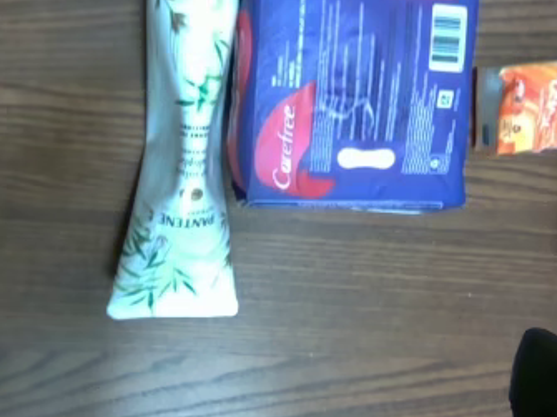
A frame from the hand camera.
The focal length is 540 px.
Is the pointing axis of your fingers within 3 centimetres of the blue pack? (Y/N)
N.
